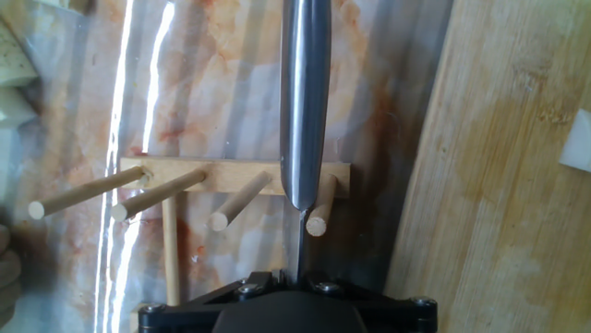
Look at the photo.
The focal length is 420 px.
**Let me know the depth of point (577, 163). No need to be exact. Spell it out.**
Nine inches.

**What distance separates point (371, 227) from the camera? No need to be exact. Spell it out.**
Eleven inches.

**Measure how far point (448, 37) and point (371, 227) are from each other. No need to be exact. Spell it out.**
Five inches.

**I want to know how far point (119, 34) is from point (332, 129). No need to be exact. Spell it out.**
Six inches.

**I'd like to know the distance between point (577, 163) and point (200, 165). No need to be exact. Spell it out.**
Nine inches.

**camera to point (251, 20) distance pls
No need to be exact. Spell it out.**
Eleven inches.

